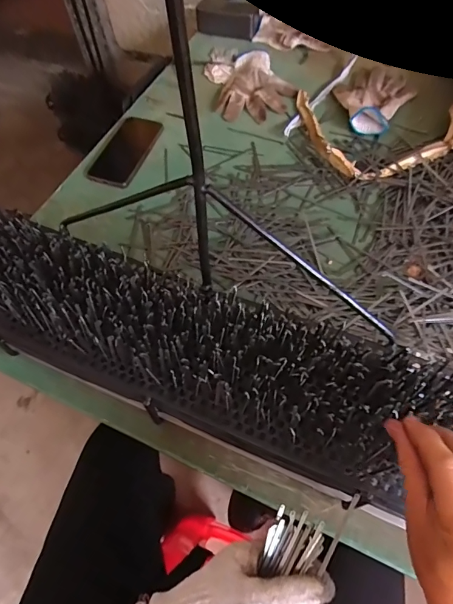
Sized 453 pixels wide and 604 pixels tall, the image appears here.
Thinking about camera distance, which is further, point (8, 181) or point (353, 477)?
point (8, 181)

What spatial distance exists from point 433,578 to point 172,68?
0.917 meters

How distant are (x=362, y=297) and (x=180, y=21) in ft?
1.302

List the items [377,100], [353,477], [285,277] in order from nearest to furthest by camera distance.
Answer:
[353,477] → [285,277] → [377,100]

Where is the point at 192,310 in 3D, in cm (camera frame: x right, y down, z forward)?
(-3.4, 0.8, 40.0)

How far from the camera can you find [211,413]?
390 mm

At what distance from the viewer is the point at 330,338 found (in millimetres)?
377

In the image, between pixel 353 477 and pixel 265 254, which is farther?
pixel 265 254

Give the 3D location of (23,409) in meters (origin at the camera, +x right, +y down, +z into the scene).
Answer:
(-0.570, 0.303, 1.127)

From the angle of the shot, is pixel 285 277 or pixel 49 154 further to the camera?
pixel 49 154

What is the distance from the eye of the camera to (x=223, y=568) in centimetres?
30.3

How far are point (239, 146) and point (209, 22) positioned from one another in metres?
0.394

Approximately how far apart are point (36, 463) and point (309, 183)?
968 mm

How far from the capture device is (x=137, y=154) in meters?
0.704

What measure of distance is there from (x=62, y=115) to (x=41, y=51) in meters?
0.264

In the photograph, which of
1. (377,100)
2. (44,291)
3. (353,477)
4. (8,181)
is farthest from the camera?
(8,181)

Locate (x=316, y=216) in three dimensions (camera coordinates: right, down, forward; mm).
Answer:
(141, -134, 627)

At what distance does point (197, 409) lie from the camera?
395mm

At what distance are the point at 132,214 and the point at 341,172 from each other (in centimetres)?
34.6

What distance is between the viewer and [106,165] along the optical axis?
0.695 m

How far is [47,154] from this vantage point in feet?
5.687

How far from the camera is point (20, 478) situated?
1.033m

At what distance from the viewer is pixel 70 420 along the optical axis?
1.088 metres
